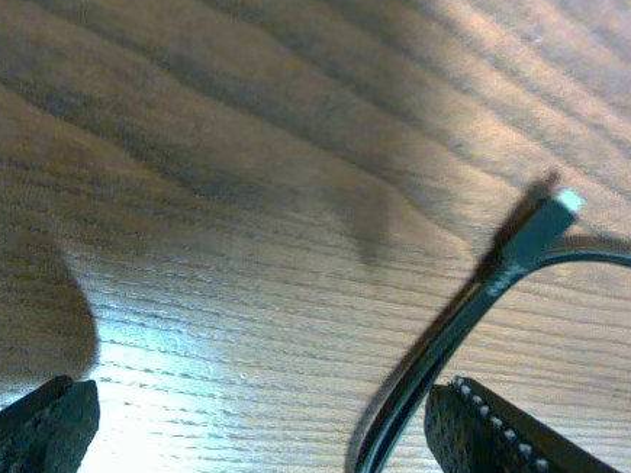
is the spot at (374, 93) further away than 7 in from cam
No.

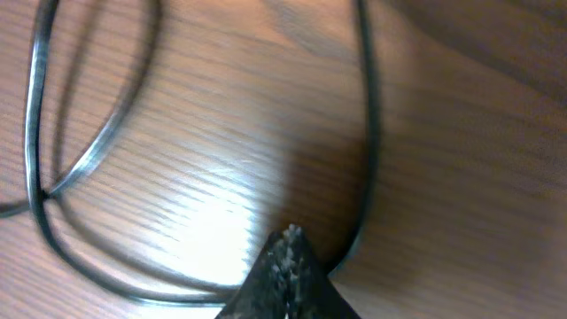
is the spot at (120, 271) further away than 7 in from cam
No.

